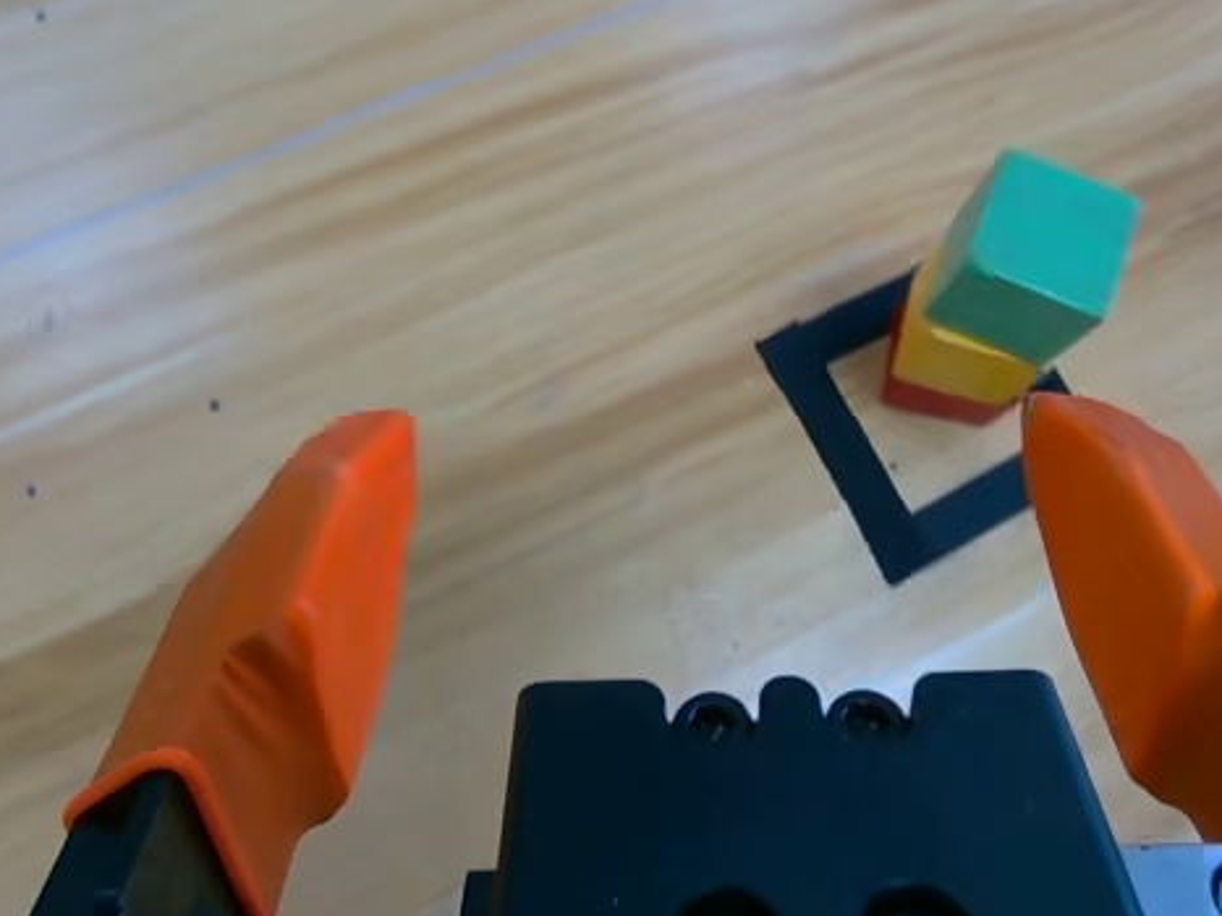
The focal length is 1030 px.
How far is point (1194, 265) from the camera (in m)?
0.417
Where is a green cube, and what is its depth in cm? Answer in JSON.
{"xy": [1034, 255], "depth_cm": 27.8}
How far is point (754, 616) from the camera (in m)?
0.361
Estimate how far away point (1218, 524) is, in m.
0.103
